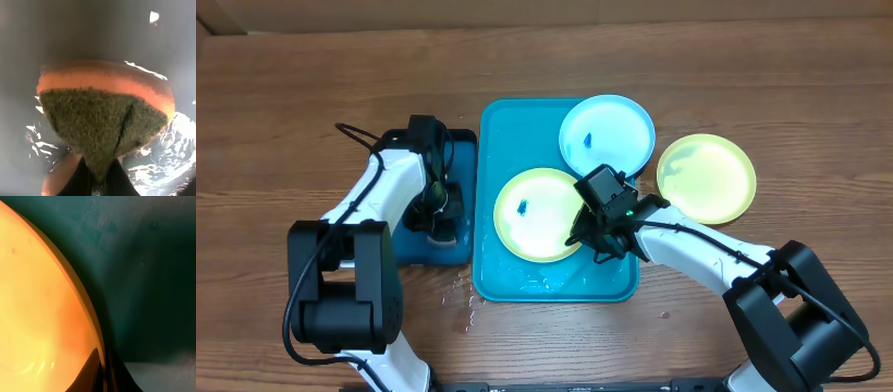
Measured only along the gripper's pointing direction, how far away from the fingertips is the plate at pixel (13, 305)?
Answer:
2.5 centimeters
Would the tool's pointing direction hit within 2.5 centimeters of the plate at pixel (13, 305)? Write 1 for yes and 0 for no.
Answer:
0
